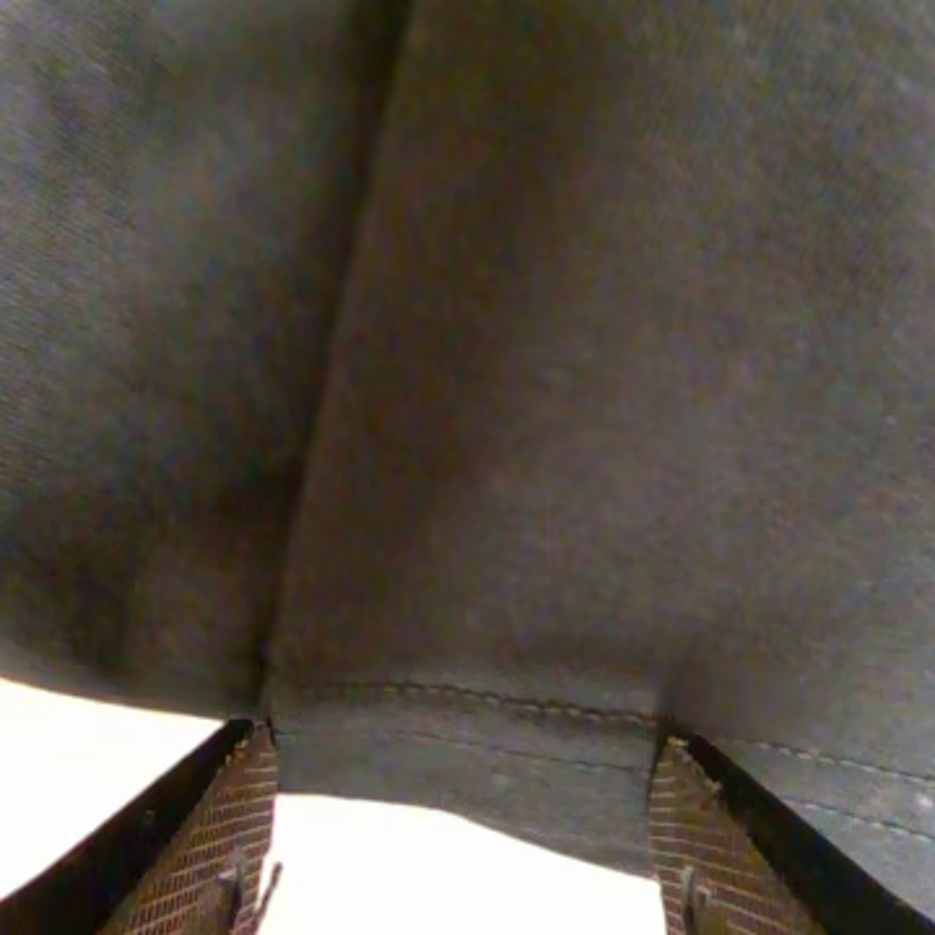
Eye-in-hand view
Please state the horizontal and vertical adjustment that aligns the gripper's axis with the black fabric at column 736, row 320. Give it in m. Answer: Go 0.032 metres right and 0.044 metres up.
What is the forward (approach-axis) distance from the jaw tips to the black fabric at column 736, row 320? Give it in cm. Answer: 2.6 centimetres from the fingertips.
